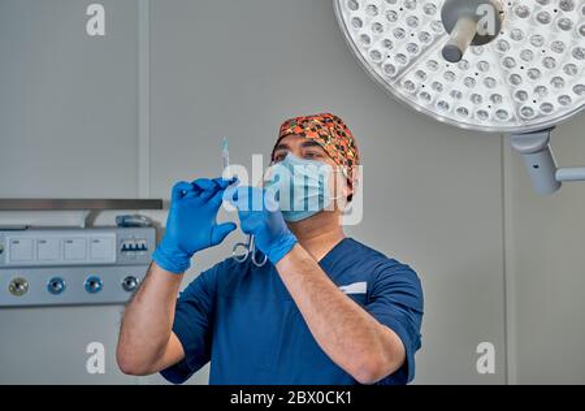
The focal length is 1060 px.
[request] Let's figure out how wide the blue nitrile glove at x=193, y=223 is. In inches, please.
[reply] That'd be about 4.5in.
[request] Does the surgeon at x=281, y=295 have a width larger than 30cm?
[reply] yep
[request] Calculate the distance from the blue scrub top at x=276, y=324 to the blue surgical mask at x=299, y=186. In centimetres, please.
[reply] About 28.4cm.
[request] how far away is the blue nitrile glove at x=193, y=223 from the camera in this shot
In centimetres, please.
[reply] That's 199.9cm.
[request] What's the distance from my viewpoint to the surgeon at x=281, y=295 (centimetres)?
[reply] Roughly 216.3cm from the viewpoint.
